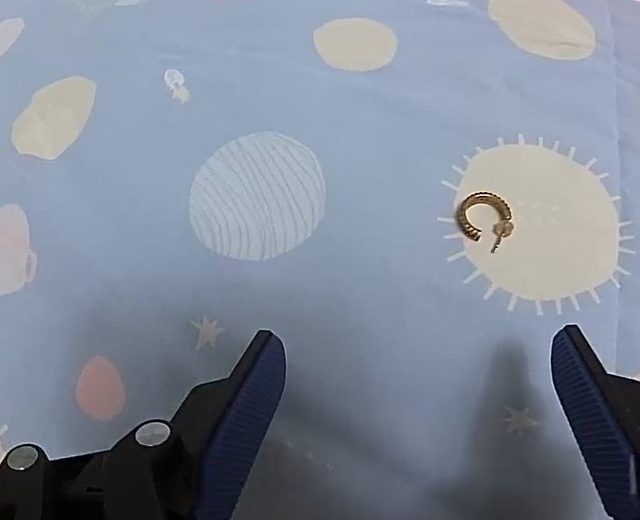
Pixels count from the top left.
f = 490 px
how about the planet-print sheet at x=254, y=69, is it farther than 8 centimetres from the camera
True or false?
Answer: true
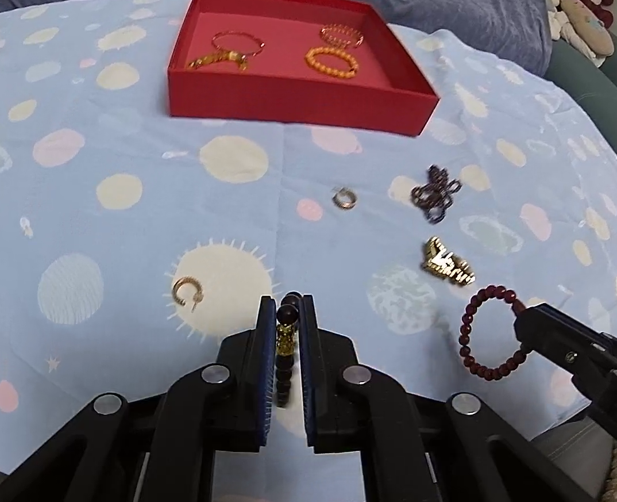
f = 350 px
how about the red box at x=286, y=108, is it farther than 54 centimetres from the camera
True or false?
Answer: false
